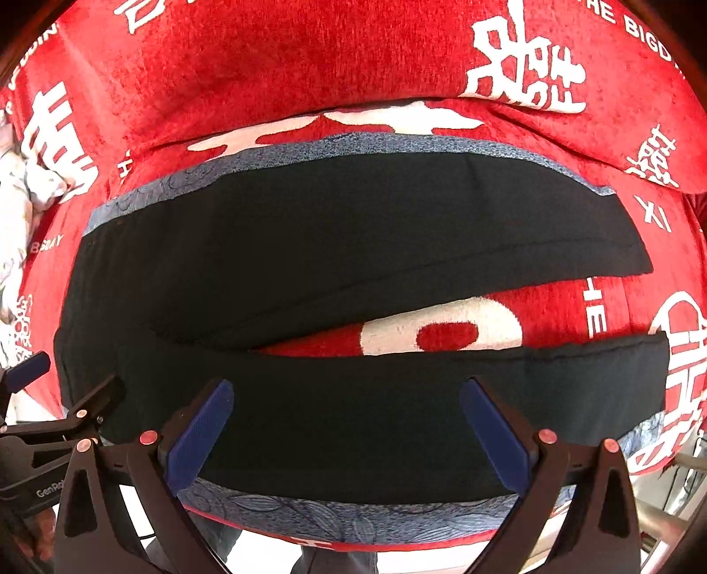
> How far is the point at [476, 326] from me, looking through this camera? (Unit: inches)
Approximately 7.2 in.
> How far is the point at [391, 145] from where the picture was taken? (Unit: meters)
Its depth is about 0.226 m.
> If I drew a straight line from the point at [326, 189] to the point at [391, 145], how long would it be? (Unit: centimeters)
It's about 8.0 cm.
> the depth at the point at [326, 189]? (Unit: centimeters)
Looks like 21.5 cm.
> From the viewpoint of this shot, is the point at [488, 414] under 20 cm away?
yes
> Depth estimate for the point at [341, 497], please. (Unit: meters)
Roughly 0.159 m from the viewpoint.
